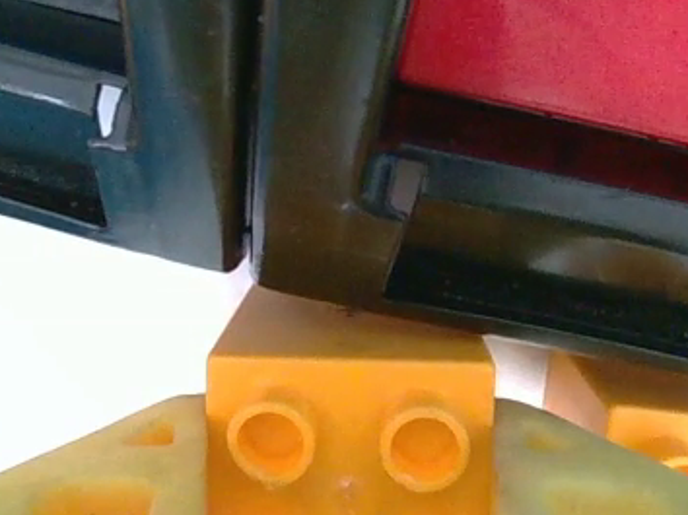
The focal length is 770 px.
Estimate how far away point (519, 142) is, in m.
0.080
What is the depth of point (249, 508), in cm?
8.1
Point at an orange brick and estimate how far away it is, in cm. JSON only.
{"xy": [350, 420], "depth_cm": 8.0}
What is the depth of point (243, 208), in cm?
7.9
